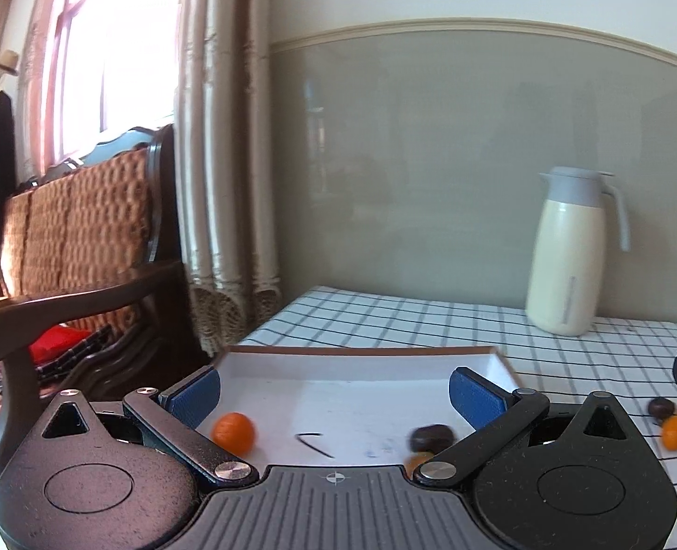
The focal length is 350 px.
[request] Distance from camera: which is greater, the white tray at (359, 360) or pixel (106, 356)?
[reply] pixel (106, 356)
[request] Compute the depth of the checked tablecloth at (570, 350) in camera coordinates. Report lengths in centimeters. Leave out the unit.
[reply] 43.8
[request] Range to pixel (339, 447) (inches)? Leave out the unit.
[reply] 11.6
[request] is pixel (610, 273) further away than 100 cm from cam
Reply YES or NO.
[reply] NO
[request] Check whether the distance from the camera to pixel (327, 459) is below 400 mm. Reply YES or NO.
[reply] YES
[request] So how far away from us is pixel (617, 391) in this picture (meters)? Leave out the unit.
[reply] 0.326
